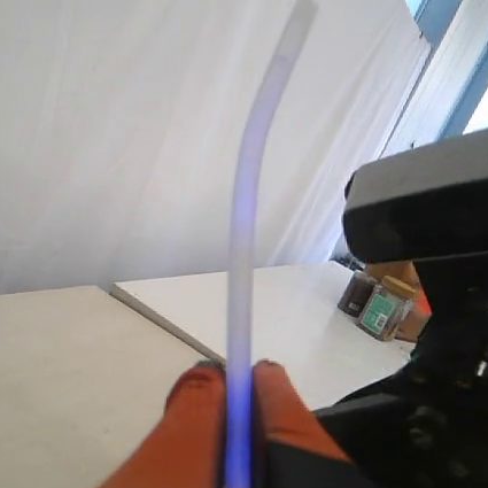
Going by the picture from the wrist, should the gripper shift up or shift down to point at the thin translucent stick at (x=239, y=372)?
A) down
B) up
B)
